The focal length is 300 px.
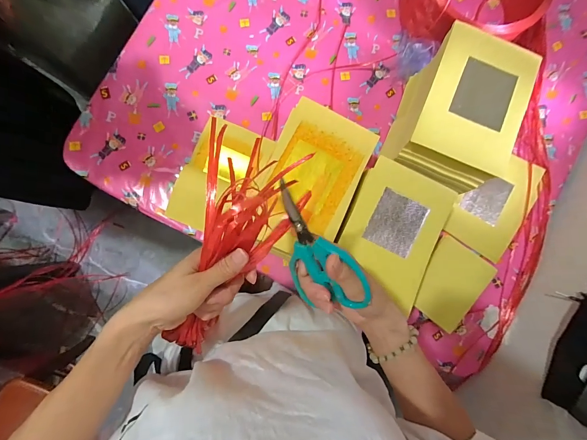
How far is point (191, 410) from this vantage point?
0.721 ft

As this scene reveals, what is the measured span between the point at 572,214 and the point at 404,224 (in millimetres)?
417

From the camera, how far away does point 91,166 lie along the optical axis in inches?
24.51

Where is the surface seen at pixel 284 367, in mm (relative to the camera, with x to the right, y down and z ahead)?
(-9, 145, 300)

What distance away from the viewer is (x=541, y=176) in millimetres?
656

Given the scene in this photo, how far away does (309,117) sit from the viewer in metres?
0.533

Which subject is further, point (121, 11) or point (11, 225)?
point (11, 225)

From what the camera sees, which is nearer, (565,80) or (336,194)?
(336,194)

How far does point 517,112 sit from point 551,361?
0.419 meters

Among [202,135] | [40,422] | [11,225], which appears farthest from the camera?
[11,225]

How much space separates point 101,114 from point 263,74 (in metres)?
0.345

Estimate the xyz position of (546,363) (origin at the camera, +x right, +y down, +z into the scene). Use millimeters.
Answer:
(425, 242, 512)

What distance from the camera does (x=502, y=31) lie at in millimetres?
579

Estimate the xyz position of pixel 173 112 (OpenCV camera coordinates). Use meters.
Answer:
(-0.252, -0.225, 0.641)

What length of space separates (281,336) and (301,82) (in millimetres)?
530

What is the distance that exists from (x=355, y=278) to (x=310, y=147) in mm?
298

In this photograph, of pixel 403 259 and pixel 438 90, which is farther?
pixel 403 259

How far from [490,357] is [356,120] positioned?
1.861 feet

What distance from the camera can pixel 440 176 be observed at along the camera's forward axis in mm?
539

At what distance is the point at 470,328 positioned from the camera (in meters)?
0.637

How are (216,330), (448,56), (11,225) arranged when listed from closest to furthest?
1. (216,330)
2. (448,56)
3. (11,225)

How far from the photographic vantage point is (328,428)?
0.215 m

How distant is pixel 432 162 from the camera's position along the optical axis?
52.6 centimetres
